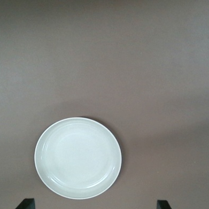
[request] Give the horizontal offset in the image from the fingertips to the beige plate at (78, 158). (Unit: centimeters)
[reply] 6.5 cm to the left.
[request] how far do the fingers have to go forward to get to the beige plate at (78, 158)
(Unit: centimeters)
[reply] Roughly 32.6 cm.
